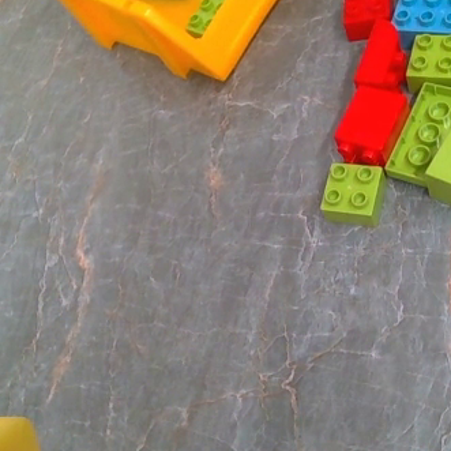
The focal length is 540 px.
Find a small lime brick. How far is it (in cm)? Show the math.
Pixel: (354, 185)
Edge pixels: (349, 222), (357, 165)
Size in the image = √((357 - 349)² + (222 - 165)²) = 58 px
True size ≈ 3.4 cm
Depth = focal length · true size / size in the image = 540 · 3.4 / 58 = 31.7 cm
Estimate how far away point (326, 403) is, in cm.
29.8
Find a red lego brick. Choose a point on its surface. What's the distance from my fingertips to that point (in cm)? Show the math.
Where the fingertips would meet: at (302, 443), depth ≈ 9.4 cm
Red lego brick: at (367, 2), depth ≈ 35.9 cm
Forward = object depth - fingertip depth = 35.9 - 9.4 = 26.5 cm
Right of the fingertips ≈ 4.7 cm
Down from the fingertips ≈ -19.8 cm
Straight-line distance = √(forward² + right² + down²) = √(26.5² + 4.7² + (-19.8)²) = 33.4 cm
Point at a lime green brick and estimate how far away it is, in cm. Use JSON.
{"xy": [440, 111], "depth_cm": 33.0}
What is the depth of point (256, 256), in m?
0.343
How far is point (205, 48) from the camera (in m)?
0.361
